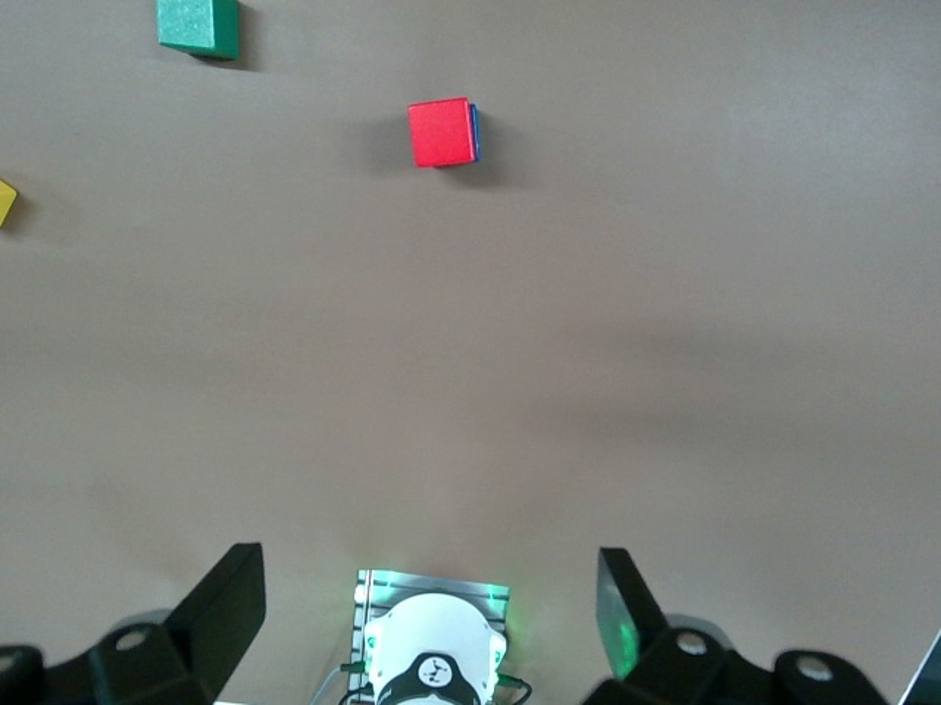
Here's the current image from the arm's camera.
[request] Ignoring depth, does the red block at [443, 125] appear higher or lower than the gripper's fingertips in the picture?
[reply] In the picture, the red block at [443, 125] appears higher than the gripper's fingertips.
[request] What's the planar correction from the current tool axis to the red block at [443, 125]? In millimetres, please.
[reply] It's 12 mm to the left and 212 mm up.
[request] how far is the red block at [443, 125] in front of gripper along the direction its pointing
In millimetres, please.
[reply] 331 mm or so.
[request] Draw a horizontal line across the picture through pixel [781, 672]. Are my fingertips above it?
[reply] Yes.
